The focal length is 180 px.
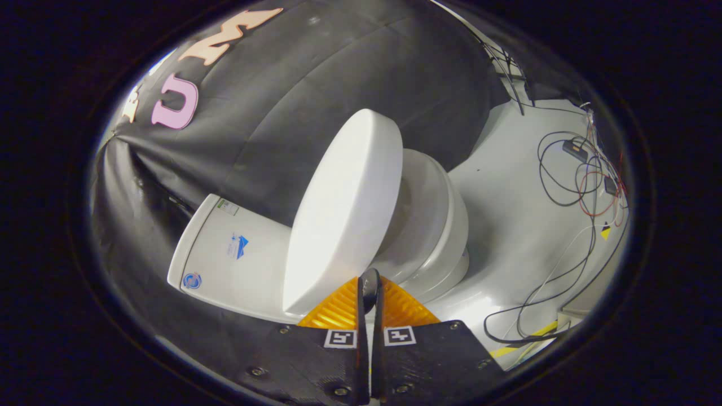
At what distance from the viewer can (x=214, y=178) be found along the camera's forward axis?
2.057ft

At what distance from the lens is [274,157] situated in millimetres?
626

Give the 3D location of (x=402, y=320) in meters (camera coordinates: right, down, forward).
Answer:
(0.019, 0.068, 0.082)

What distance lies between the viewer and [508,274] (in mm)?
341

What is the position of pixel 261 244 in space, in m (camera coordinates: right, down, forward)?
(-0.304, 0.113, 0.468)

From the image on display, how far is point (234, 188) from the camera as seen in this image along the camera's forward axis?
696 mm

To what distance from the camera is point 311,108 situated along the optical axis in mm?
502

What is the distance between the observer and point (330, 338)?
60 millimetres

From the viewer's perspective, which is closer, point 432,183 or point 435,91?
point 432,183

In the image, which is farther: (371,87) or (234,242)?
(371,87)

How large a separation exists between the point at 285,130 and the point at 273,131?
4.6 cm

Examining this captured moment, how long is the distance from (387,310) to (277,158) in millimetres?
713

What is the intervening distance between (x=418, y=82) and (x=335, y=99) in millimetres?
279

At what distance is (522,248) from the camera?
1.133 ft

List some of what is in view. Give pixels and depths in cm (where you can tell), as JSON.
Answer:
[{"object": "black cloth wall", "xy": [316, 84], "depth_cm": 43.4}, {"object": "white floor", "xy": [507, 186], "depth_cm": 46.6}, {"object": "cistern", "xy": [231, 254], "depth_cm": 37.2}, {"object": "seat", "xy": [431, 208]}]

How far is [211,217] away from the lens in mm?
383

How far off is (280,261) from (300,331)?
0.483 meters

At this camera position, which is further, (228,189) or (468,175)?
(228,189)
